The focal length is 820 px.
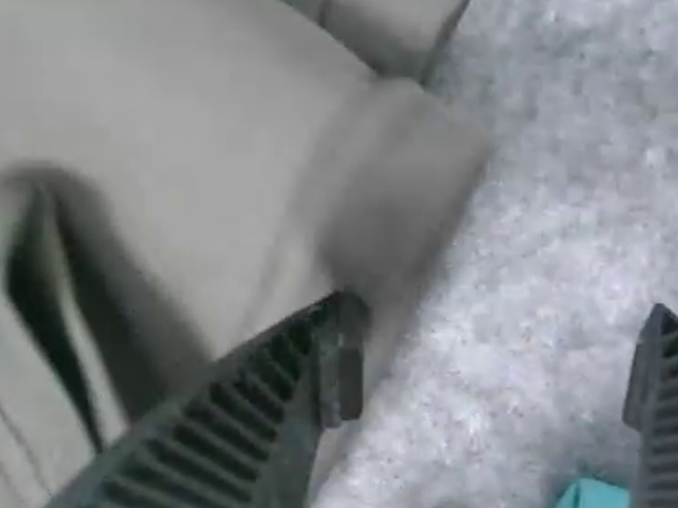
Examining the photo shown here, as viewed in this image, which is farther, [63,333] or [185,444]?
[63,333]

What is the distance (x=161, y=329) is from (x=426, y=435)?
0.06 metres

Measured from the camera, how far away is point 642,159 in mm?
153

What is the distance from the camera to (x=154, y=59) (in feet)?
0.44

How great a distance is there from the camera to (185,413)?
100mm

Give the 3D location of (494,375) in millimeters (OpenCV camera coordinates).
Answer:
(32, 25, 172)

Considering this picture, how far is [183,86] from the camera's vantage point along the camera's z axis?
13.5 centimetres

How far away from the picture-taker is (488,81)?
0.15 metres

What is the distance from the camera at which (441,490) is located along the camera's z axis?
0.18m

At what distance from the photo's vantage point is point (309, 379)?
11.5cm

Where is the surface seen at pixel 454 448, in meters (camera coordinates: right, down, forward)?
(0.025, 0.042, 0.179)

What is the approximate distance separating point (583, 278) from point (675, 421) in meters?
0.07

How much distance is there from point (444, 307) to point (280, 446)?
0.07 metres

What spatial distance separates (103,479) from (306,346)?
38 millimetres

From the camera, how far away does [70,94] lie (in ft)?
0.45

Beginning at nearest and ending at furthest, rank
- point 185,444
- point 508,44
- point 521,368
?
point 185,444
point 508,44
point 521,368

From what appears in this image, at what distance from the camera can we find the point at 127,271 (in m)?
0.15

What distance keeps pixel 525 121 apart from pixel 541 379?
0.06 metres

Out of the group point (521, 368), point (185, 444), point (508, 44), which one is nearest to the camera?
point (185, 444)

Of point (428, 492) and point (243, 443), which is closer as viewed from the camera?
point (243, 443)

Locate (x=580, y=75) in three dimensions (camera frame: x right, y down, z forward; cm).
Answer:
(4.5, -3.3, 14.8)

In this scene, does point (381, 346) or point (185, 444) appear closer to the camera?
point (185, 444)
